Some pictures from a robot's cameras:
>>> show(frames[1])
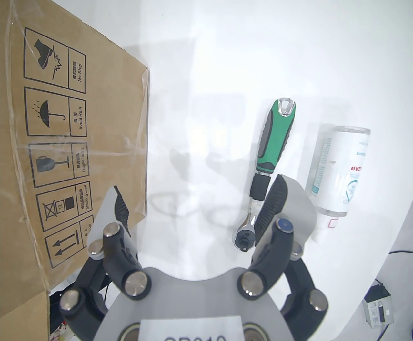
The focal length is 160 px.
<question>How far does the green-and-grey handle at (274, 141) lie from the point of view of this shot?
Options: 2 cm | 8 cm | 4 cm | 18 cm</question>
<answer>18 cm</answer>
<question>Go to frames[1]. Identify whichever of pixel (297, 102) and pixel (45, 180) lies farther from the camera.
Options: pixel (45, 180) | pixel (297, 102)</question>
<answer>pixel (297, 102)</answer>
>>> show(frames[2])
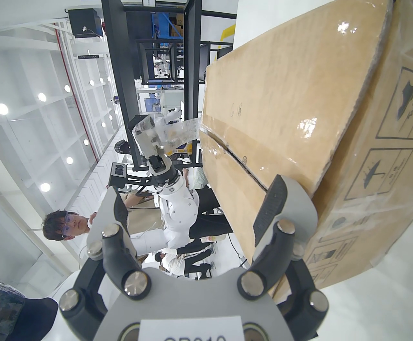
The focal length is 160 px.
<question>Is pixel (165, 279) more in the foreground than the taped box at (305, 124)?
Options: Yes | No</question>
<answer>Yes</answer>
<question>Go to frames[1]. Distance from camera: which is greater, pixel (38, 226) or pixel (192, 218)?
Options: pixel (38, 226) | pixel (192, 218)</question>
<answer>pixel (192, 218)</answer>
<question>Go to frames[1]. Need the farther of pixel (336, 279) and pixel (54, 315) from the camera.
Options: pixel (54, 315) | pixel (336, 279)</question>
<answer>pixel (54, 315)</answer>
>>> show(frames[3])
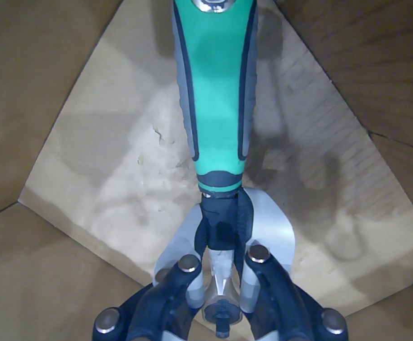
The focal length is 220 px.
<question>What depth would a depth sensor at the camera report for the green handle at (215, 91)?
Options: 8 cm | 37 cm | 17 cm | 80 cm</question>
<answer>8 cm</answer>
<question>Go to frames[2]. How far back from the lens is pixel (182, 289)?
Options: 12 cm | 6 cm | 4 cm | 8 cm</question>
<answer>6 cm</answer>
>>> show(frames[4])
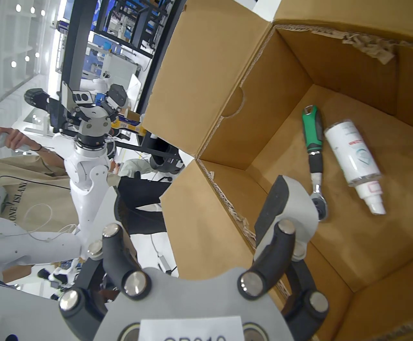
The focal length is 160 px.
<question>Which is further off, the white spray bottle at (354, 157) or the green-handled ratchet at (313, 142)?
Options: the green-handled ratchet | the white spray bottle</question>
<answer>the green-handled ratchet</answer>
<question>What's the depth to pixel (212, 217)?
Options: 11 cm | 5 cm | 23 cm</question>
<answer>23 cm</answer>
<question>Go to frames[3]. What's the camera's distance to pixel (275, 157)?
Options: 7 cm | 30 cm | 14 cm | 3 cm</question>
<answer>14 cm</answer>
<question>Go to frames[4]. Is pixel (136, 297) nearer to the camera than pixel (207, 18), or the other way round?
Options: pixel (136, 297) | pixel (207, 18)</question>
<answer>pixel (136, 297)</answer>
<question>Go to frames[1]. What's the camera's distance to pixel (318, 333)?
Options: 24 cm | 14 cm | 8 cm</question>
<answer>24 cm</answer>
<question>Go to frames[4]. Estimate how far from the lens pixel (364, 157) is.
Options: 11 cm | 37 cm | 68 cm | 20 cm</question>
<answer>20 cm</answer>
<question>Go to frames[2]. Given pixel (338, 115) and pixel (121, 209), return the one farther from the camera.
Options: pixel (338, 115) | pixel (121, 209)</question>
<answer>pixel (121, 209)</answer>
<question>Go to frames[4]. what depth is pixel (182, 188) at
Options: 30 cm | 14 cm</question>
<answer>30 cm</answer>
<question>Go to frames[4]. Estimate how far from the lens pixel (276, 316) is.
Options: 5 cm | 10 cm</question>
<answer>5 cm</answer>
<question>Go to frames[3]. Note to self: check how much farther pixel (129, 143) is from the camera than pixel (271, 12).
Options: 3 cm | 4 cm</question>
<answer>4 cm</answer>
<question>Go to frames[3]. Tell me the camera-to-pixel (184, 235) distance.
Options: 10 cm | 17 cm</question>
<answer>10 cm</answer>
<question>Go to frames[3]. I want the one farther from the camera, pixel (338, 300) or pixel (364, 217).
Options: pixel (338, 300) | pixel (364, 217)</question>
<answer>pixel (338, 300)</answer>
